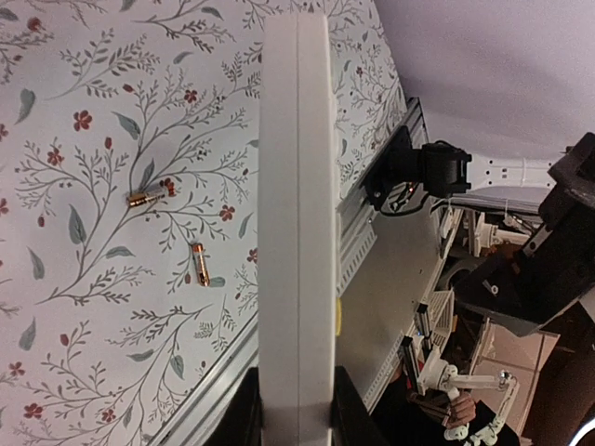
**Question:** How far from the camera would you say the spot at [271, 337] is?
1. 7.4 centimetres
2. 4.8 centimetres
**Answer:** 1.

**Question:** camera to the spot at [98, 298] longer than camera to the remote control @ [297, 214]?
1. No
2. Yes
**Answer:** 2.

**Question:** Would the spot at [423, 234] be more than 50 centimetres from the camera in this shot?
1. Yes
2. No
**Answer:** 1.

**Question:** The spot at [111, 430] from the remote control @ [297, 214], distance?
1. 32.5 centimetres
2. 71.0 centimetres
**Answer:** 1.

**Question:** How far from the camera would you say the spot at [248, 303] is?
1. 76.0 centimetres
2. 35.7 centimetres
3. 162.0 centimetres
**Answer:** 2.

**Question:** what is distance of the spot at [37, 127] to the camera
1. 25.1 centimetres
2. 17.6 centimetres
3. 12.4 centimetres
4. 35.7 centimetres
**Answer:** 2.

